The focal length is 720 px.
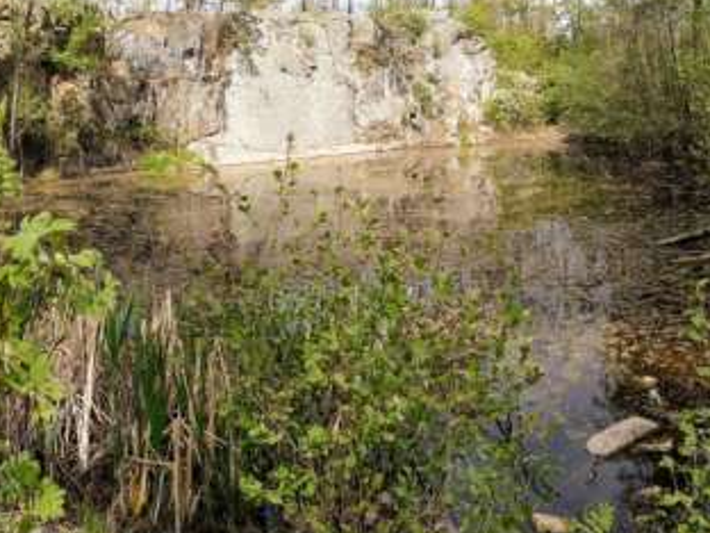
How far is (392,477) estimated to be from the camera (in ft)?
10.8

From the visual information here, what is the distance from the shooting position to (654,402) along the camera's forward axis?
5.43 meters

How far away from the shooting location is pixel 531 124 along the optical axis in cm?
3587

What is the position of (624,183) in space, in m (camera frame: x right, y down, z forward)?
(6.44, -2.05, 18.29)

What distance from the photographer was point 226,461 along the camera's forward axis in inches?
134

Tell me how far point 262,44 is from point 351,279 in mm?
27786

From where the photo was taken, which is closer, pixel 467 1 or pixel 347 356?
pixel 347 356

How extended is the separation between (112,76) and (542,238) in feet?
64.1

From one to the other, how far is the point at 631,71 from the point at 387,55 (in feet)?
51.6

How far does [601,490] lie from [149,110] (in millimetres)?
25442

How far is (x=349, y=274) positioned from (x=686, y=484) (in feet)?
8.19

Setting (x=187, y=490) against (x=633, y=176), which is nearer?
(x=187, y=490)

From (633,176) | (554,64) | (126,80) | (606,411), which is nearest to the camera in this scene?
(606,411)

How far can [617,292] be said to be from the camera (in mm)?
8301

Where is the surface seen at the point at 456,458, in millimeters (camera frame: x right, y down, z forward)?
(438, 852, 3373)

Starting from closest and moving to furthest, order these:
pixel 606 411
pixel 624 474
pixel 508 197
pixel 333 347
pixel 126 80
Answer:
1. pixel 333 347
2. pixel 624 474
3. pixel 606 411
4. pixel 508 197
5. pixel 126 80

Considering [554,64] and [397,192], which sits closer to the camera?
[397,192]

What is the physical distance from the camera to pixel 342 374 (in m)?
3.01

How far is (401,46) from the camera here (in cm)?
3359

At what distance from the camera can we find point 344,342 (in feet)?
10.2

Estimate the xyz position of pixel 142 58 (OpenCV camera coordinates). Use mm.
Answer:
(-8248, -8082, 26806)

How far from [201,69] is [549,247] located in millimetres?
20813

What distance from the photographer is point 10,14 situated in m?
20.9
